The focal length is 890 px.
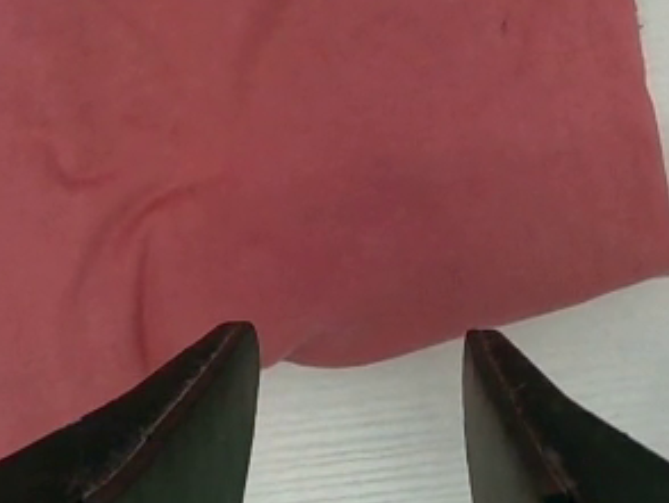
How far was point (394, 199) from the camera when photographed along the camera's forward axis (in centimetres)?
26.8

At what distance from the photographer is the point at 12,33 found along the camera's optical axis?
0.267 m

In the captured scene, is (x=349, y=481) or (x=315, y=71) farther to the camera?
(x=349, y=481)

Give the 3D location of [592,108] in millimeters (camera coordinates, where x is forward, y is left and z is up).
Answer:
(261, -77, 43)

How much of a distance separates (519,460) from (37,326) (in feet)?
0.716

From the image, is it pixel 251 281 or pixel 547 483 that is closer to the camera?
pixel 547 483

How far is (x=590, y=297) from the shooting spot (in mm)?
280

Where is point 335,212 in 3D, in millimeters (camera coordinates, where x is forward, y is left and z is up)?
(273, -1, 12)

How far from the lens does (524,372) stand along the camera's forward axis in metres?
0.118

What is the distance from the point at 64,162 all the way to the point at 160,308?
54mm

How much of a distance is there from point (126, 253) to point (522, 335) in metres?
0.138

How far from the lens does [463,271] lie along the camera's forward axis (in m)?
0.268

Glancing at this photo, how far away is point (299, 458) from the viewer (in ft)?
1.066

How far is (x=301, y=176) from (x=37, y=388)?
10.6 cm

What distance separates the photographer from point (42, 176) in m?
0.281

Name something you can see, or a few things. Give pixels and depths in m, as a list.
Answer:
- pink t-shirt (174, 71): 0.285 m

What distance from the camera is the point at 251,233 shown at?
0.936ft

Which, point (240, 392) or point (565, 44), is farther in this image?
point (565, 44)
